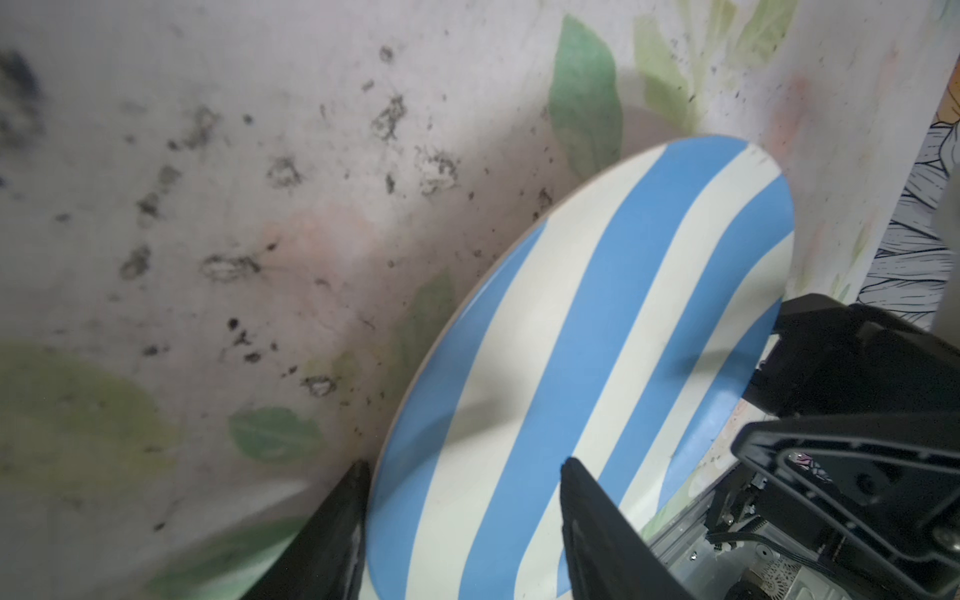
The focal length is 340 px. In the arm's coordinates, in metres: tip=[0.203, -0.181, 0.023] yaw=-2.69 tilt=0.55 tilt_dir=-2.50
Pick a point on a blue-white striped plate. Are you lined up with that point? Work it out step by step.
Blue-white striped plate: at (595, 357)
Going straight down, the gripper lands at: (459, 464)
Offset right in the image ≈ 0.054 m
Offset up in the image ≈ 0.018 m
Image right, in the arm's axes = (cos(yaw), sin(yaw)) = (cos(-2.69), sin(-2.69)) = (-0.900, -0.436)
Image up, in the arm's axes = (-sin(yaw), cos(yaw)) = (0.436, -0.900)
Move = offset right × image right + offset up × image up = 0.054 × (-0.900, -0.436) + 0.018 × (0.436, -0.900) = (-0.041, -0.040) m
Target = tip + move = (0.203, -0.181) + (-0.041, -0.040) = (0.162, -0.221) m
Length of the move = √((-0.041)² + (-0.040)²) = 0.057 m
Lined up (within 0.02 m)? 0.057 ≥ 0.02, so no
